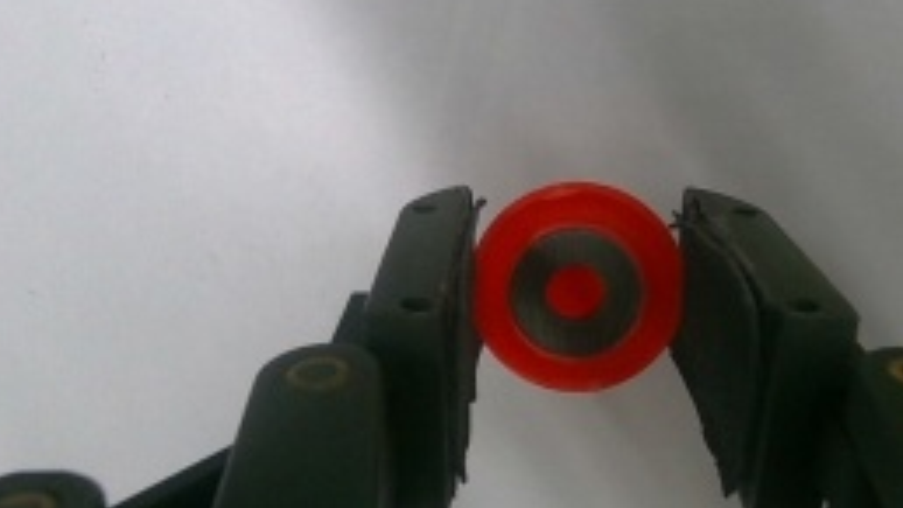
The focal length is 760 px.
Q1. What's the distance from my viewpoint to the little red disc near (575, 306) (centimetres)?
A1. 9.0

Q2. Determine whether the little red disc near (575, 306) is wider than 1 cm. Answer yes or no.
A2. yes

